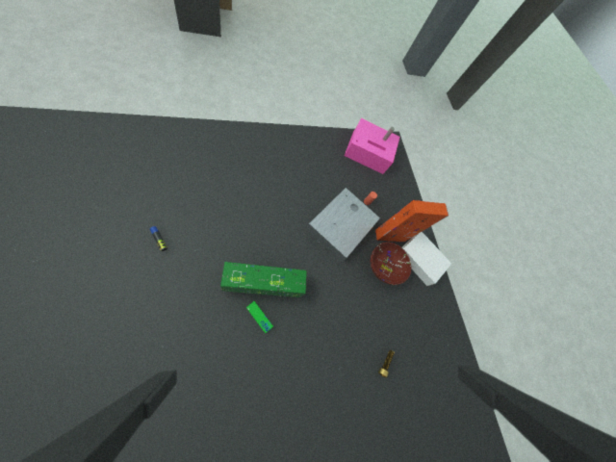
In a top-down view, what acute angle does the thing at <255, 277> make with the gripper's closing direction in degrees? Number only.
3
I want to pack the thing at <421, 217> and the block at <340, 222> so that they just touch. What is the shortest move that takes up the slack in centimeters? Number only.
1.1
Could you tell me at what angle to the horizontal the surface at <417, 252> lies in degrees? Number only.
0
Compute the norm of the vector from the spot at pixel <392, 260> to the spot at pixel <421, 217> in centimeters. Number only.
12.2
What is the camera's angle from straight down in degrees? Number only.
26
